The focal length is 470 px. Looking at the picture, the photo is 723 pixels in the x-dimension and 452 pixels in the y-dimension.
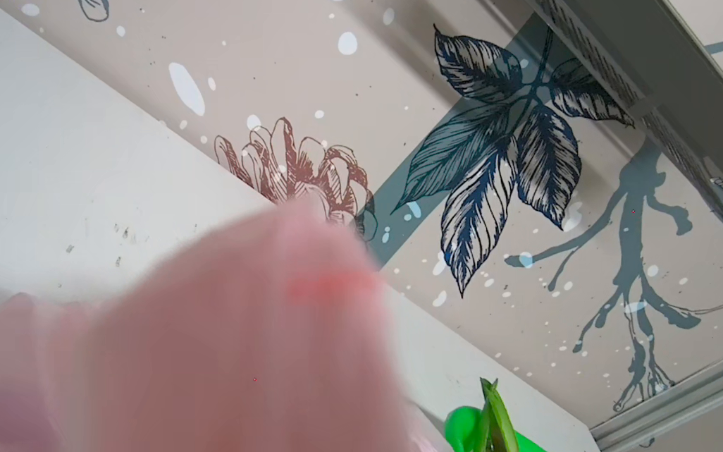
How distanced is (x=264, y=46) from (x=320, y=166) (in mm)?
161

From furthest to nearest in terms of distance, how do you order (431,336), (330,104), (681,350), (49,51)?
(681,350)
(431,336)
(330,104)
(49,51)

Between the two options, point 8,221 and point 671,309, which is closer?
point 8,221

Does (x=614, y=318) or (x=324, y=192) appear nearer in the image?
(x=324, y=192)

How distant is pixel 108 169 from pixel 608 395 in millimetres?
917

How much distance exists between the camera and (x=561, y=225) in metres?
0.757

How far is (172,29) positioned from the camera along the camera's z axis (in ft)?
1.765

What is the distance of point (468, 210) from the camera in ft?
2.378

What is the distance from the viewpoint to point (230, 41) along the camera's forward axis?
0.558 metres

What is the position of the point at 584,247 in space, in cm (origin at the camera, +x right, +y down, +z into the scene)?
(31.4, 3.5, 78.3)

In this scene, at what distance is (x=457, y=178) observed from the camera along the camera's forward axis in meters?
0.697

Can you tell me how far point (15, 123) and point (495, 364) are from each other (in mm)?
756

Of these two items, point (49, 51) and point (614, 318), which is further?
point (614, 318)

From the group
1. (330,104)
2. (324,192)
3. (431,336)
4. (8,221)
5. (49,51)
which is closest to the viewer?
(8,221)

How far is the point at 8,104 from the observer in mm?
387

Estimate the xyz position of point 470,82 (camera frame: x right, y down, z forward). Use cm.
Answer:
(12.3, -15.9, 63.3)

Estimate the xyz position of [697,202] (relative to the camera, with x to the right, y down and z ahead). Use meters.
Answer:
(0.442, -0.024, 0.765)

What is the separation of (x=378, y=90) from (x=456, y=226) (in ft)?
0.742

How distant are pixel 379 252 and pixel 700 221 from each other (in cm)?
43.9

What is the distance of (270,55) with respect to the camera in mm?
574

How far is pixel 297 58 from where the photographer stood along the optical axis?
58.1 cm

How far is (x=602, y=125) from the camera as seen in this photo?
690mm

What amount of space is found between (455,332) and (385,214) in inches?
9.90
